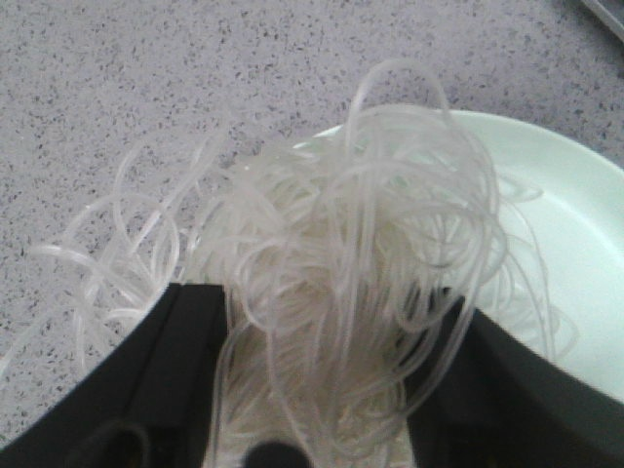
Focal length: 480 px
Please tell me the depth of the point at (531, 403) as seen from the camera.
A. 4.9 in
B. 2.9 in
B.
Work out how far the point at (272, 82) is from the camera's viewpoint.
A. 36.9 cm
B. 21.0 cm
B.
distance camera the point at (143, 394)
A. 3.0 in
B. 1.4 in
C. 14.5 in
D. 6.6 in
A.
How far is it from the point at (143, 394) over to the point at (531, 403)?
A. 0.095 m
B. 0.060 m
B.
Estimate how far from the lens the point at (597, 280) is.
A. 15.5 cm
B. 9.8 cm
A.
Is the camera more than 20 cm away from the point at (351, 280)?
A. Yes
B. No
B.
